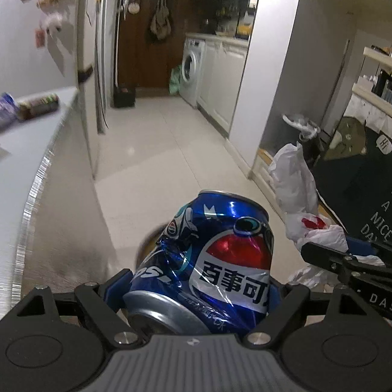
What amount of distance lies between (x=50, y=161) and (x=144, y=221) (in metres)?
0.950

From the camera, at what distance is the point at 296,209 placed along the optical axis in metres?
0.187

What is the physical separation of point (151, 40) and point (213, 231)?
3261 mm

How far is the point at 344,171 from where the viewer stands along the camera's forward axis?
0.919m

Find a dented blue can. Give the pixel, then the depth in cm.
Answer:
(211, 259), 11.3 cm

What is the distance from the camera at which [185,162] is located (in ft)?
5.443

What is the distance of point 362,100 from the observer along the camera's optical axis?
747mm

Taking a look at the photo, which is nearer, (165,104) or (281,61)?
(281,61)

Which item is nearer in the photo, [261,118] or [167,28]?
[261,118]

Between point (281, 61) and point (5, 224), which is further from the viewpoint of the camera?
point (281, 61)

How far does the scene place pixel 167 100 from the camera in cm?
272.3

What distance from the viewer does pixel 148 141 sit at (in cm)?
182.8

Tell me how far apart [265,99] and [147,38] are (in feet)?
7.231

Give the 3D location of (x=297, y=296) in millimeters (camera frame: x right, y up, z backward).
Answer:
(45, -42, -84)

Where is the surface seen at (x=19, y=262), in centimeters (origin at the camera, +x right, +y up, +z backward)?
(-14.7, -5.1, -13.7)

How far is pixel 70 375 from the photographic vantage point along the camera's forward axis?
3.6 cm

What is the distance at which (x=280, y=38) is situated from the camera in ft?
3.346

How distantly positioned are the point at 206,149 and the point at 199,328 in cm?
181.4
